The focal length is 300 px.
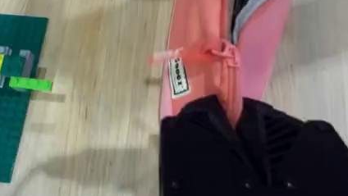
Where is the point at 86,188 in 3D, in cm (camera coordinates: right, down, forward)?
(-7.6, 7.8, 25.8)

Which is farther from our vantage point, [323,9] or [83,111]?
[323,9]

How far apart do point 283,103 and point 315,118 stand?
31mm

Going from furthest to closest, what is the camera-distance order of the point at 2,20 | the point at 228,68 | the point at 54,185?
the point at 2,20, the point at 54,185, the point at 228,68

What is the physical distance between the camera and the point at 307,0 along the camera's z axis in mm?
314

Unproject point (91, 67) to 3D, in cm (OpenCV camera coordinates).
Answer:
(-8.0, -2.9, 28.5)

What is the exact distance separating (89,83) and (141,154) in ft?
0.274

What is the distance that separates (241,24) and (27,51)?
0.544ft

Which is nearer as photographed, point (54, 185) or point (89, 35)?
point (54, 185)

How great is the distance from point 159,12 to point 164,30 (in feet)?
0.068

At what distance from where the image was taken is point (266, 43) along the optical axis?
210 millimetres

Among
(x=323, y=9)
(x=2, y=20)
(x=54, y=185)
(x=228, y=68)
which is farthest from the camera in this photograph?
(x=323, y=9)

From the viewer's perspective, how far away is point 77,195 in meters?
0.256

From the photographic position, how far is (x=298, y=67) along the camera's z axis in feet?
0.968

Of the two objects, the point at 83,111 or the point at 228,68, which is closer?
the point at 228,68

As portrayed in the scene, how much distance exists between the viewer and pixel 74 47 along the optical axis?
0.289 metres

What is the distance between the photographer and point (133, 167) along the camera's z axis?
0.867ft

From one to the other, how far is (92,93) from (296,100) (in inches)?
7.54

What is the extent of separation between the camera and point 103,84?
0.923 feet

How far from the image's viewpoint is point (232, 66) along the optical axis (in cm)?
18.5

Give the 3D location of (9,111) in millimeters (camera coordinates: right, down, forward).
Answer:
(-152, 12, 267)

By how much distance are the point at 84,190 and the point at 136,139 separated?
0.203 feet

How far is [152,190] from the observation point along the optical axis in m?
0.261
